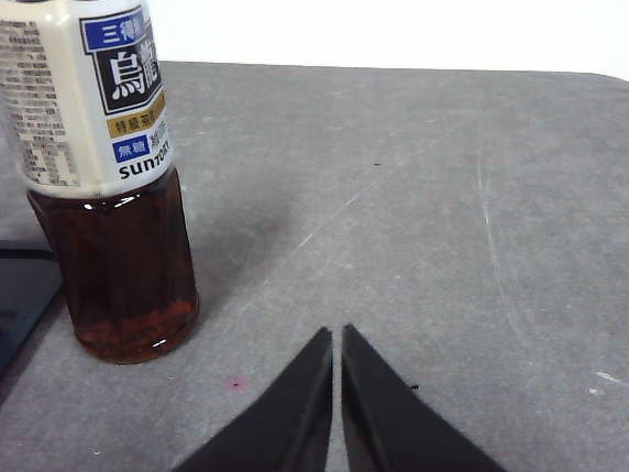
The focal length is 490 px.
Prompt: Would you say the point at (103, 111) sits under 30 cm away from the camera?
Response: Yes

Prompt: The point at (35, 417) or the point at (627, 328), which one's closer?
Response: The point at (35, 417) is the nearer one.

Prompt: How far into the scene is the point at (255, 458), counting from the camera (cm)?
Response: Somewhere near 7.1 cm.

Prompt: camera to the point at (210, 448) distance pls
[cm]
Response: I'd estimate 7.4 cm.

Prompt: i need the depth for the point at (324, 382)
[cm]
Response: That's 9.7 cm.

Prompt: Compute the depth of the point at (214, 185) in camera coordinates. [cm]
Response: About 40.4 cm from the camera.

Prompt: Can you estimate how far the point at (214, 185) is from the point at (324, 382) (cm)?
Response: roughly 32.5 cm

